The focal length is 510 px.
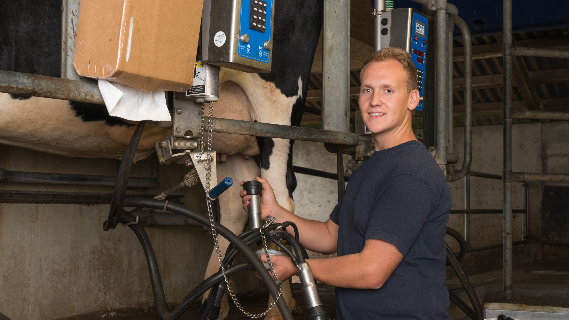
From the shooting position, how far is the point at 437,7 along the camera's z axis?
257 cm

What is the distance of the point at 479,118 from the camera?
759 centimetres

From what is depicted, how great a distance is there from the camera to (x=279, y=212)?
64.7 inches

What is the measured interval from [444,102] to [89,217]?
6.16 feet

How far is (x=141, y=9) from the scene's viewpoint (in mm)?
1185

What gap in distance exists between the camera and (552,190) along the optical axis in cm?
707

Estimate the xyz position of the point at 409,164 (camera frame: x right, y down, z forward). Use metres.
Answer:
(0.32, 0.01, 1.30)

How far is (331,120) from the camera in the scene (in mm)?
2098

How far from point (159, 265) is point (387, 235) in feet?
6.68

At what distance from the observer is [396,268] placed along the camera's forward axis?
1288mm

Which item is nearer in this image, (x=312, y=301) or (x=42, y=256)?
(x=312, y=301)

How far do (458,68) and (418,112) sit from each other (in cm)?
422

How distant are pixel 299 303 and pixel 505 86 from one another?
5.59 ft

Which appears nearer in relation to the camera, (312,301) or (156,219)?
(312,301)

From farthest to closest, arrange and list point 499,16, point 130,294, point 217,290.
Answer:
point 499,16, point 130,294, point 217,290

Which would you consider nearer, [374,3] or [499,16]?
[374,3]

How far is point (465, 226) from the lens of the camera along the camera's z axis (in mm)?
4656

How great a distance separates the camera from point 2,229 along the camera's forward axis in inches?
88.0

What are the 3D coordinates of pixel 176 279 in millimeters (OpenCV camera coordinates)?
(-649, 716, 3066)

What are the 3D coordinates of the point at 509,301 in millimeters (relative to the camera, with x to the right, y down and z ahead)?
(1085, 683, 2467)

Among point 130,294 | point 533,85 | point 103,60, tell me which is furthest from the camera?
point 533,85

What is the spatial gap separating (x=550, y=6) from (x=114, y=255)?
124 inches

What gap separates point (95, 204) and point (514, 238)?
20.4 ft
